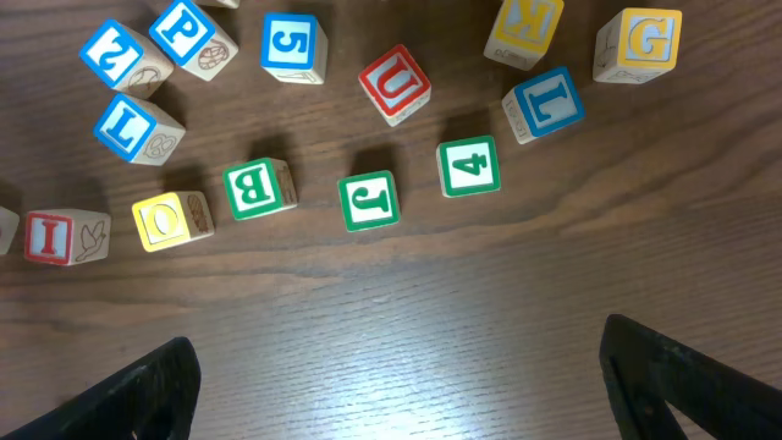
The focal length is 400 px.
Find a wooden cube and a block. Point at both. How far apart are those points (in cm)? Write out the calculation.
Wooden cube: at (66, 242), depth ≈ 23.4 cm
Block: at (395, 81), depth ≈ 21.6 cm
Difference across the image ≈ 21.5 cm
Depth difference = 23.4 - 21.6 = 1.8 cm
Distance = √(difference across the image² + depth difference²) = √(21.5² + 1.8²) = 21.6 cm
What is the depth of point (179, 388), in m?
0.087
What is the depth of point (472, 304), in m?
0.251
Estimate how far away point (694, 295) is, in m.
0.241
